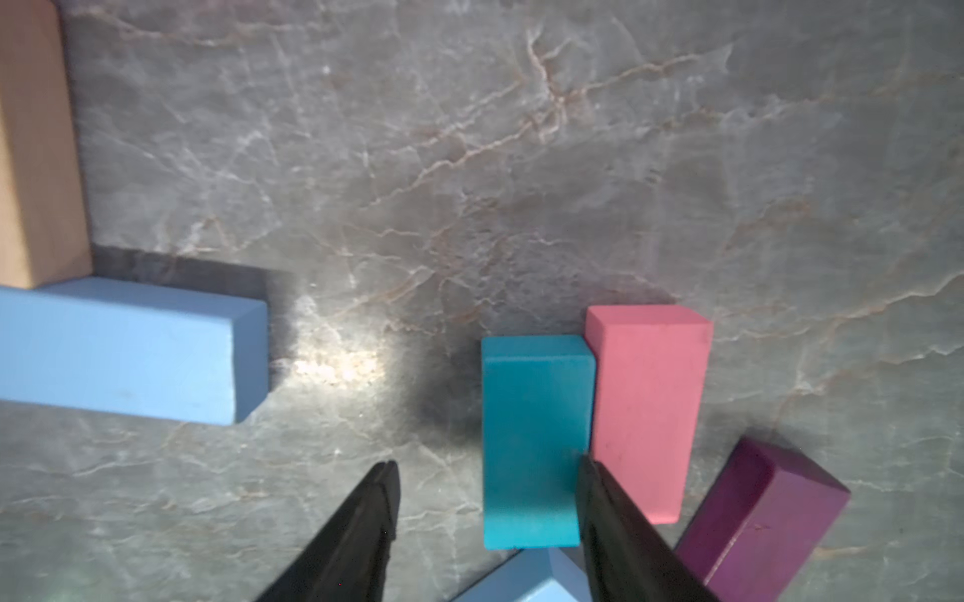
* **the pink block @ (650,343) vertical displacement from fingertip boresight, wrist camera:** Up by 1.5 inches.
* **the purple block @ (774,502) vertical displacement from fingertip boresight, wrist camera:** Down by 0.4 inches.
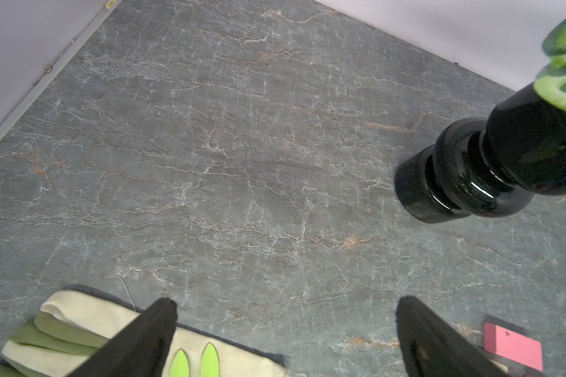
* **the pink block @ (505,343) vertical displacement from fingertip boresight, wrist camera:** Down by 7.4 inches.
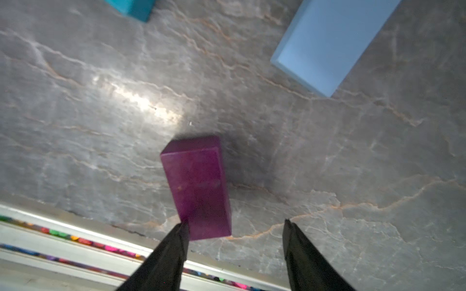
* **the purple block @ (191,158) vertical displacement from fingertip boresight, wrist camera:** Up by 1.8 inches.
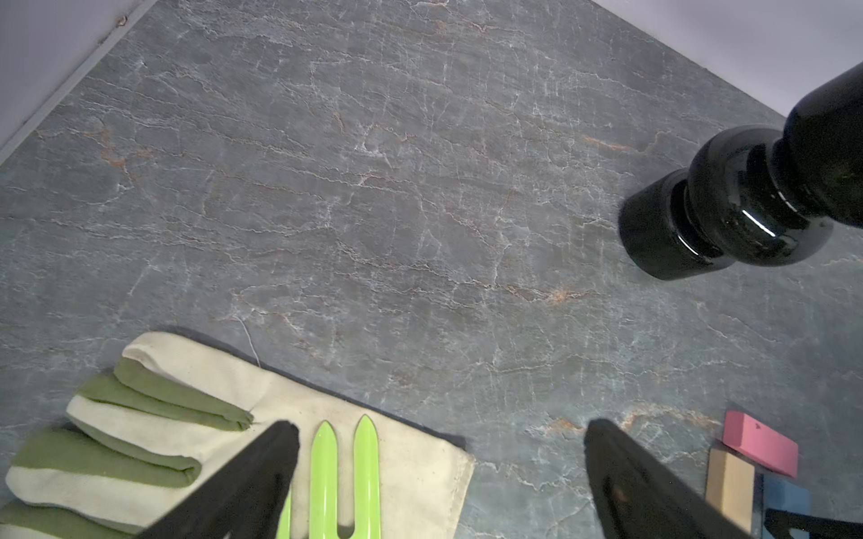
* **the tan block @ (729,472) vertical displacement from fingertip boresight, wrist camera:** Down by 6.5 inches.
